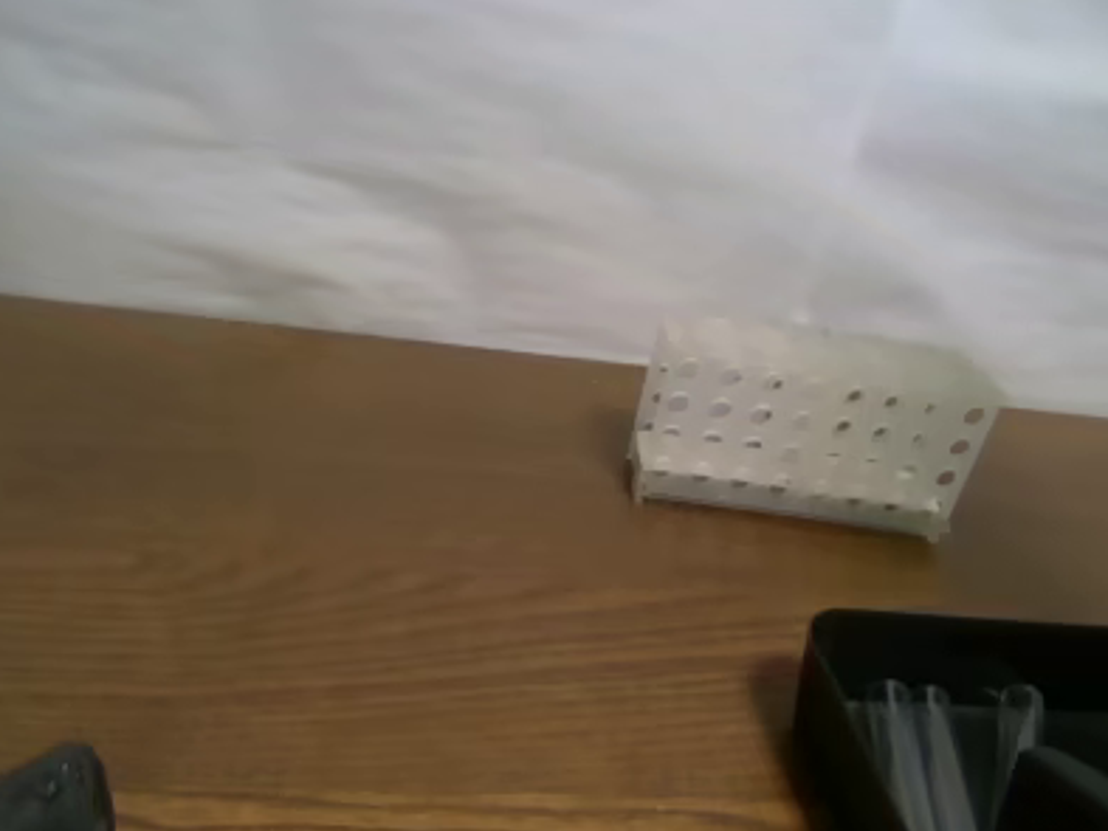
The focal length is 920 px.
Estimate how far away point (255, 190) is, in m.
0.576
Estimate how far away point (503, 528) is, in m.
0.458
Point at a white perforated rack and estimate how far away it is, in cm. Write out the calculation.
Position in the image: (813, 423)
Endpoints: (640, 403), (980, 449)
Span in the image = sqrt((980 - 640)^2 + (449 - 403)^2) = 343 px
True span: about 19.0 cm
Distance from the camera = focal length * true span / span in the image = 920 * 19.0 / 343 = 51.0 cm
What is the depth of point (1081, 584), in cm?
50.4
